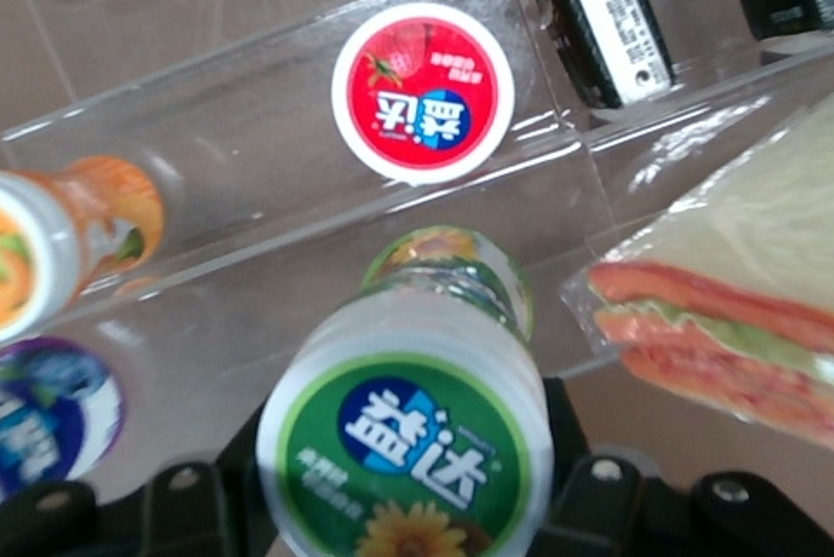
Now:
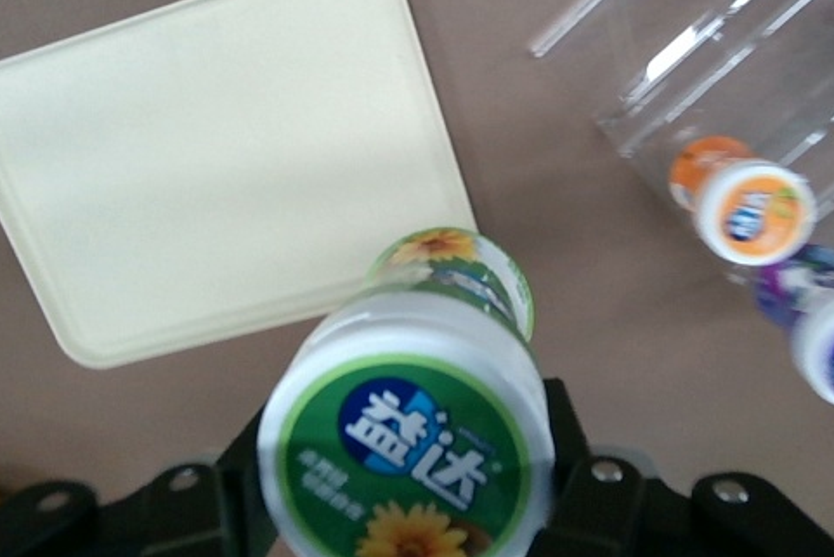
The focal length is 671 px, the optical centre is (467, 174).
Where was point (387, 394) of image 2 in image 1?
moved
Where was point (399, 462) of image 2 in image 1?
moved
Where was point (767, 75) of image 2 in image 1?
[324, 139]
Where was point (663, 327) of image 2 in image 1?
hidden
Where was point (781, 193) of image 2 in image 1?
[10, 233]
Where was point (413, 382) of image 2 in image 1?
moved
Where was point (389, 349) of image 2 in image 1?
moved
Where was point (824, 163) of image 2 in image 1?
[358, 279]
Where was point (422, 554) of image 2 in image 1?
moved
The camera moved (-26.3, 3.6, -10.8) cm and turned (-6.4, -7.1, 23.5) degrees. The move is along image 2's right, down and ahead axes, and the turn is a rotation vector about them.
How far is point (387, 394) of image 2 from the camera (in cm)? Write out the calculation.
In image 1: it moved, so can't triangulate
Depth ≈ 11.2 cm
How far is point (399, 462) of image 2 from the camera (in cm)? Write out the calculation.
In image 1: it moved, so can't triangulate
Depth ≈ 11.4 cm
